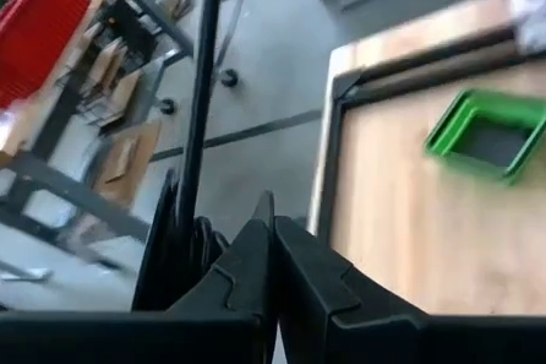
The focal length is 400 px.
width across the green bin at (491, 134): 12.1 centimeters
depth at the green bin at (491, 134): 53.6 centimeters
